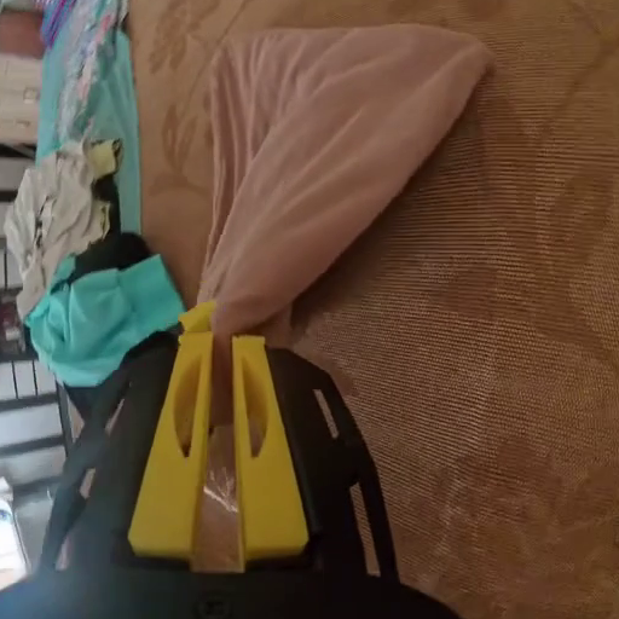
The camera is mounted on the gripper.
- sensor-to-spot at 414,324 distance (centimeters): 30
- viewer distance to the spot at 401,408 (centimeters): 30
- more distant of the spot at 137,67 / the spot at 77,90: spot at 77,90
